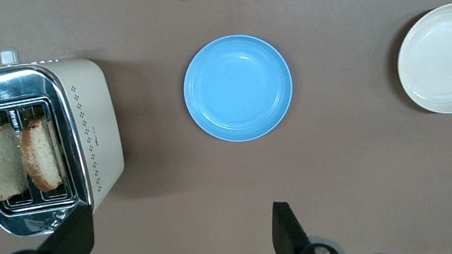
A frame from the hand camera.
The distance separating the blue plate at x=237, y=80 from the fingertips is 423mm.
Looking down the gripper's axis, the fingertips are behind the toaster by 261mm.
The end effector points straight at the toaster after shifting 181mm left and 45mm up.
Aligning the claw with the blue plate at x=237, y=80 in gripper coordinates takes 72mm right and 55mm up.
